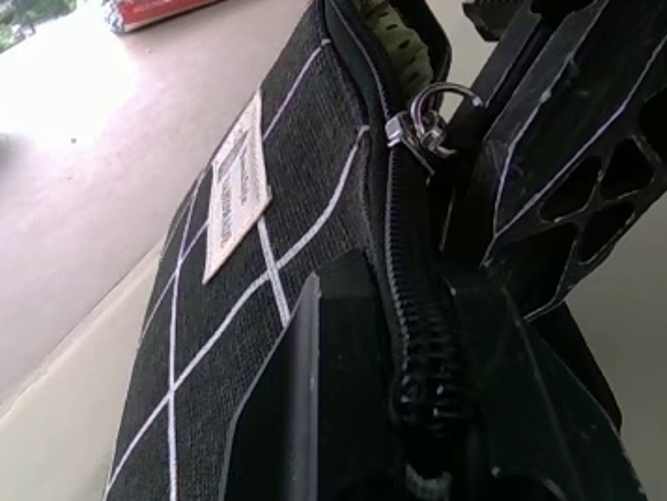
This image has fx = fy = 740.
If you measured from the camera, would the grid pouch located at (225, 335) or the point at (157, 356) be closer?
the grid pouch located at (225, 335)
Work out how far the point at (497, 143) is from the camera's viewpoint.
approximately 10cm
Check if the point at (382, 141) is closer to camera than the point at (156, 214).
yes
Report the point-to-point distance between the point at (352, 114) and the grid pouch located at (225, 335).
approximately 5cm
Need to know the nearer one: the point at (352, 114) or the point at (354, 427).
the point at (354, 427)
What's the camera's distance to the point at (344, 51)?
approximately 14cm
